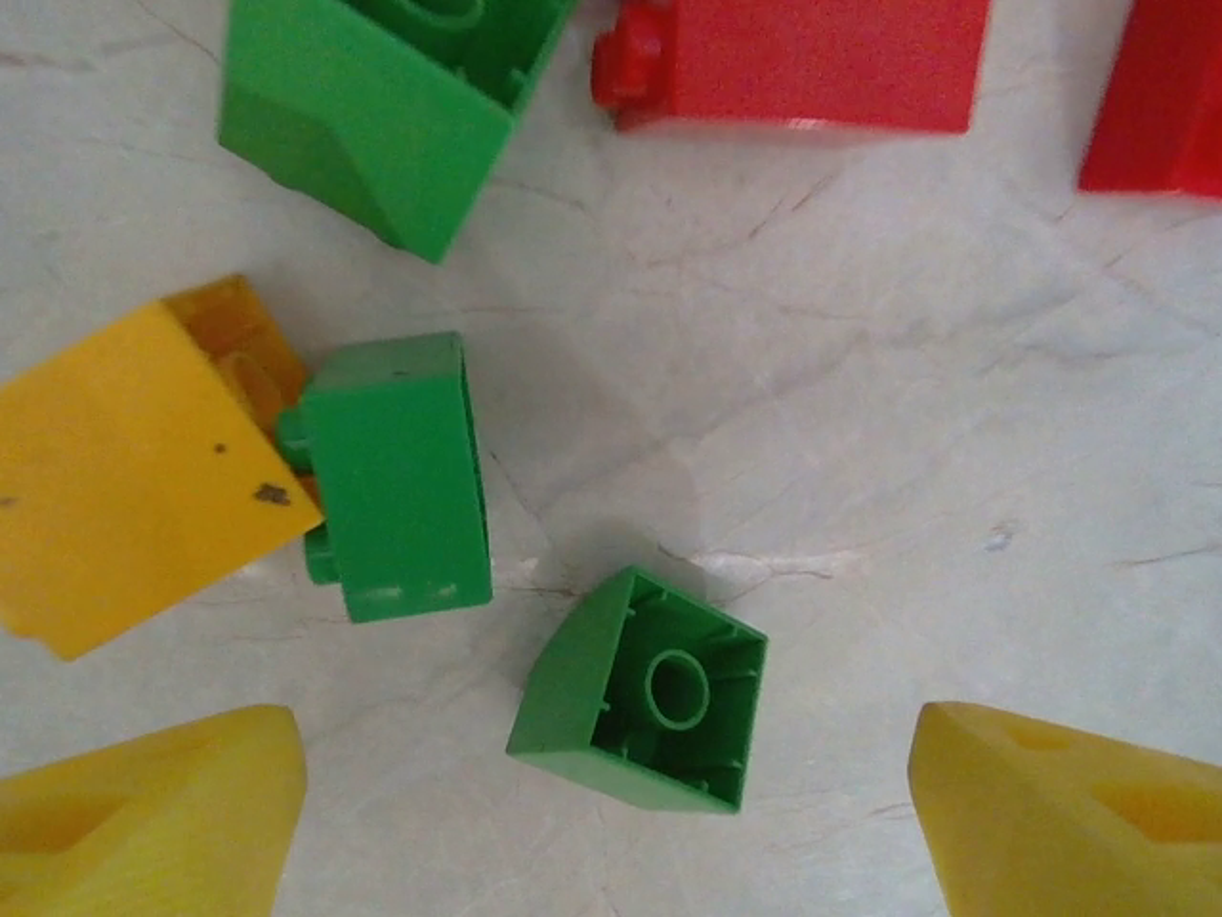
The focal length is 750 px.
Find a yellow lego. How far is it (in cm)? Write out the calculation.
Pixel: (125, 478)
Edge pixels: (73, 348), (202, 586)
Size in the image = √((202 − 73)² + (586 − 348)²) = 271 px
Real size ≈ 3.2 cm
Depth = focal length × real size ÷ size in the image = 750 × 3.2 ÷ 271 = 8.9 cm
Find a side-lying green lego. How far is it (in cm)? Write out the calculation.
Pixel: (394, 474)
Edge pixels: (317, 489), (480, 466)
Size in the image = √((480 − 317)² + (489 − 466)²) = 165 px
Real size ≈ 2.0 cm
Depth = focal length × real size ÷ size in the image = 750 × 2.0 ÷ 165 = 9.1 cm
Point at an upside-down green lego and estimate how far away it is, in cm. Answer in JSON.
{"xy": [646, 690], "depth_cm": 12.3}
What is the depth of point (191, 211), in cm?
10.7
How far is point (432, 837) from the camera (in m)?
0.152
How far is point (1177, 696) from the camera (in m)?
0.176
